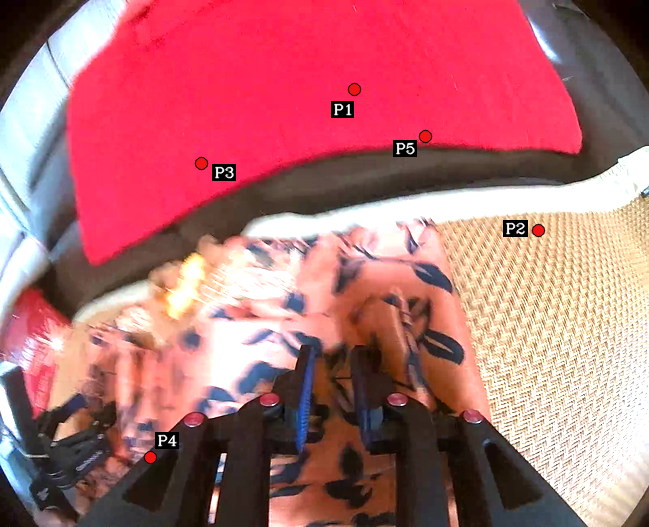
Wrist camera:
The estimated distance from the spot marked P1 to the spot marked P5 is 80 millimetres.
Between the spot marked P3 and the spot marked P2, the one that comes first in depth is the spot marked P2.
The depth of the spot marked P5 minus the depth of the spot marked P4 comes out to 143 millimetres.
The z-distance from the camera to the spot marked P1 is 179 millimetres.
